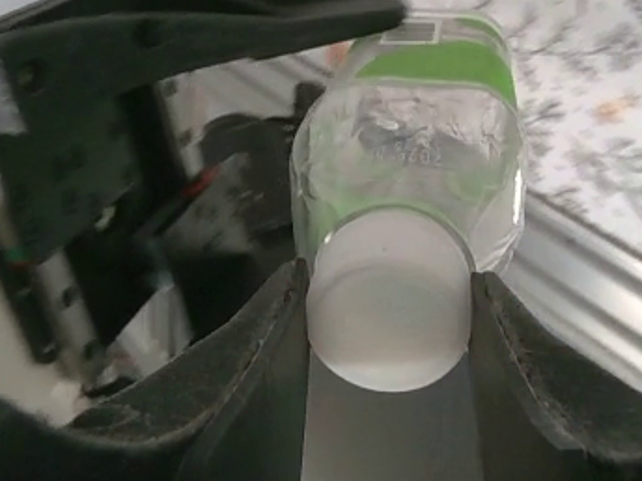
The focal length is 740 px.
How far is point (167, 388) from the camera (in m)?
0.084
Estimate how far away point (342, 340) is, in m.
0.140
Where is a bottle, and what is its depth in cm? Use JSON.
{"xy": [407, 163], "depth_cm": 16.7}
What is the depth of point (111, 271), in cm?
23.2
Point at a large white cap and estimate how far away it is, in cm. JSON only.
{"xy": [390, 297], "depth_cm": 13.8}
